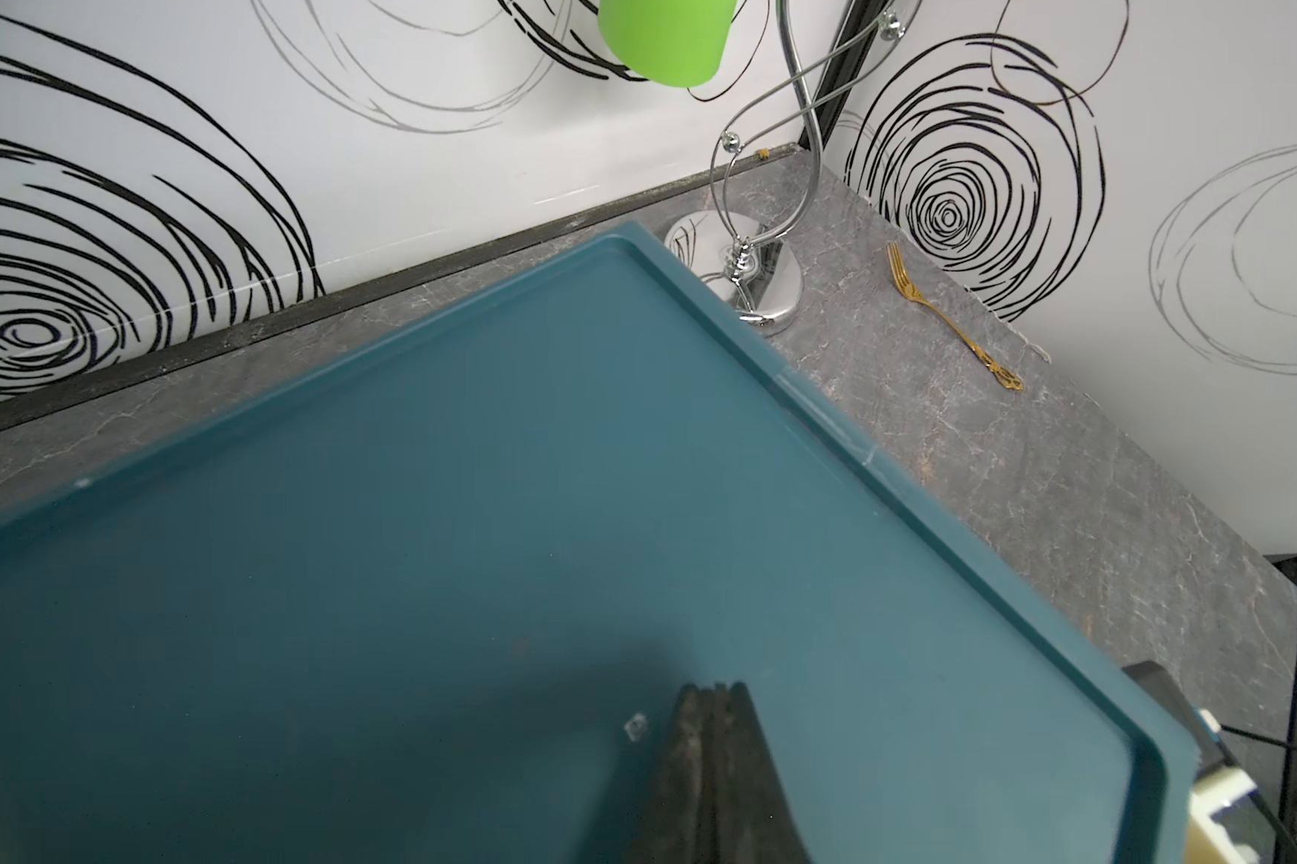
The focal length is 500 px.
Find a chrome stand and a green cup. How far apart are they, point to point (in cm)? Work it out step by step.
Chrome stand: at (727, 249), depth ≈ 49.6 cm
Green cup: at (667, 9), depth ≈ 28.7 cm
Offset in the image plane ≈ 7.5 cm
Depth offset = 49.6 − 28.7 = 20.9 cm
Straight-line distance = √(offset in the image plane² + depth offset²) = √(7.5² + 20.9²) = 22.2 cm
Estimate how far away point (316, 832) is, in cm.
9.0
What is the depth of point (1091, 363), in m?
0.601
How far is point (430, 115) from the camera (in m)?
0.367
